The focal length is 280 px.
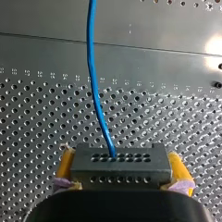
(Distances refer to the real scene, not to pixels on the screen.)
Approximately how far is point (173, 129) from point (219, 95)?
0.093m

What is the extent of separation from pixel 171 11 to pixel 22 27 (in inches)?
8.84

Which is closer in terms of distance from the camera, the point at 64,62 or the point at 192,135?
the point at 64,62

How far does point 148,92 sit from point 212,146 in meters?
0.150

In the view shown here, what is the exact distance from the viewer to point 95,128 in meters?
0.473

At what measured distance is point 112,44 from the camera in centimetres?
43.5

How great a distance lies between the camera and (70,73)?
0.447m

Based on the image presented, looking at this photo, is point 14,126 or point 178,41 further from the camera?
point 14,126

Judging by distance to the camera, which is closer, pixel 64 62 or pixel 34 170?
pixel 64 62

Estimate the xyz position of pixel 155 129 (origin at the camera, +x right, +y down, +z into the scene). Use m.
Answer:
(0.077, 0.032, 0.472)

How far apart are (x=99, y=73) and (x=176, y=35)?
13.2cm

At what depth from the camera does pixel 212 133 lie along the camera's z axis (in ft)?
1.551

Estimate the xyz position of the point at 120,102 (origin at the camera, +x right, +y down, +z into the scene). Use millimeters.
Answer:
(16, -15, 460)

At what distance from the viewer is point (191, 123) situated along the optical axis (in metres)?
0.468

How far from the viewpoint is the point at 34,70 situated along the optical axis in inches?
17.59

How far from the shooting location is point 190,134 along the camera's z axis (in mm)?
474

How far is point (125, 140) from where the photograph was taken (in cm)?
47.8

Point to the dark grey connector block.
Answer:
[119, 162]
